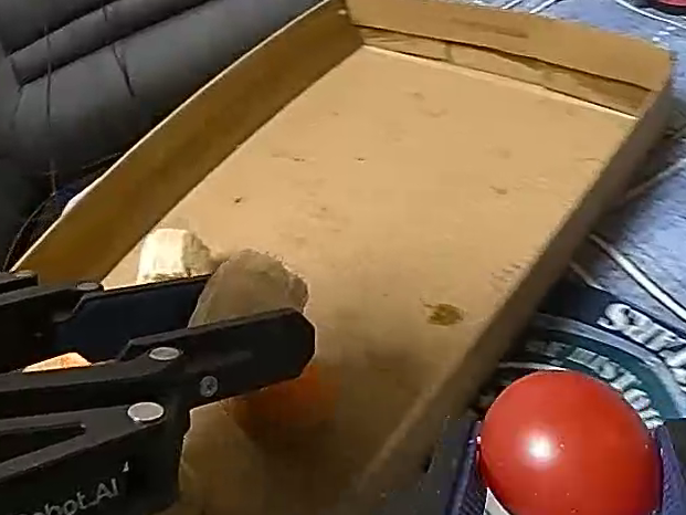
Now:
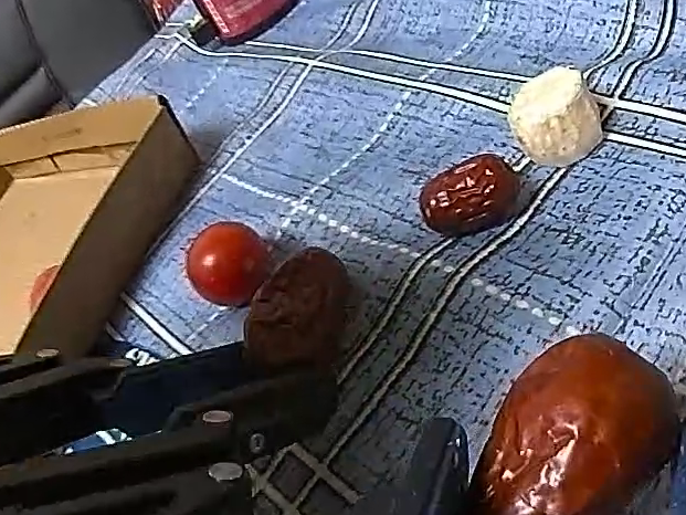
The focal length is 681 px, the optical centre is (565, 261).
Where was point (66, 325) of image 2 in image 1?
[556, 257]
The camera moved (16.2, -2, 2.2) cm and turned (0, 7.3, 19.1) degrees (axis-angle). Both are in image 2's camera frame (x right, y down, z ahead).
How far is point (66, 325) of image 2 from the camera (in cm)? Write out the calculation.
In image 1: (556, 257)
Lens distortion: too large to triangulate
Depth ≈ 21.2 cm
